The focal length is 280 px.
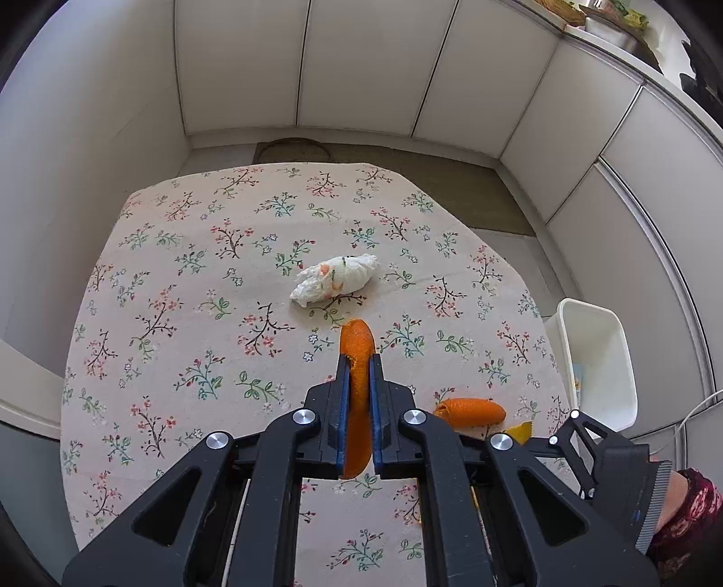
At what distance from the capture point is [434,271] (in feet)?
1.086

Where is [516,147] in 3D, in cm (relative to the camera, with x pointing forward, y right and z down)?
(84.6, 59.9, -57.1)

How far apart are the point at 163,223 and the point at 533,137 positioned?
110.0 centimetres

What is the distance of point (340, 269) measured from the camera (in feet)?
0.868

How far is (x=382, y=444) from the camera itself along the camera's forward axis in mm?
66

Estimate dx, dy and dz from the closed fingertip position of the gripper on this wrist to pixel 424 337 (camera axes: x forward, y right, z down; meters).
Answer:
(0.153, 0.066, 0.009)

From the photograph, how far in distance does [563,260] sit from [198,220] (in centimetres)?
94.5

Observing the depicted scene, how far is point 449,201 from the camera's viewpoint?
2.759 feet

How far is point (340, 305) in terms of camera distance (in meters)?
0.285

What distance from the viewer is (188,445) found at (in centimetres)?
18.4

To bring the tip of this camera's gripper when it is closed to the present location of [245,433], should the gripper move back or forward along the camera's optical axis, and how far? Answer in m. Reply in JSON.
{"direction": "forward", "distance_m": 0.073}

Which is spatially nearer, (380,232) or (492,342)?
(492,342)

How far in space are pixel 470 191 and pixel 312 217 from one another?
2.573 ft

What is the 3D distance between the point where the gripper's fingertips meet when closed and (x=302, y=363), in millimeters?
131

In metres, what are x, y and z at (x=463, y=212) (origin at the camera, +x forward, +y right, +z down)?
(0.828, 0.329, -0.266)

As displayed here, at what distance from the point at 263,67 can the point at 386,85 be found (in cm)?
38.1

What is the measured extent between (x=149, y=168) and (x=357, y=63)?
2.170 feet

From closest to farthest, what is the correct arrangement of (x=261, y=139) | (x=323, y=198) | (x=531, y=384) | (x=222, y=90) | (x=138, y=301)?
1. (x=138, y=301)
2. (x=531, y=384)
3. (x=323, y=198)
4. (x=222, y=90)
5. (x=261, y=139)

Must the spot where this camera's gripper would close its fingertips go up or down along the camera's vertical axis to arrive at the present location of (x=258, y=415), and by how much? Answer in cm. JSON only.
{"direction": "down", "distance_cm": 7.0}

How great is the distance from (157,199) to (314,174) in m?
0.241

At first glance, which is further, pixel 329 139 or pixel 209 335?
pixel 329 139

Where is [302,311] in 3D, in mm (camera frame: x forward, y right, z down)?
(273, -59, 16)

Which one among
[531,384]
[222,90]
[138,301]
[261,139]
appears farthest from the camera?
[261,139]

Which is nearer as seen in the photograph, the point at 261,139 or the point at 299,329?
the point at 299,329

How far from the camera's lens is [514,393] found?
0.872 feet

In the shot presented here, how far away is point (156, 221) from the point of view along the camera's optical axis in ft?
0.948

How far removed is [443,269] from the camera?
1.102ft
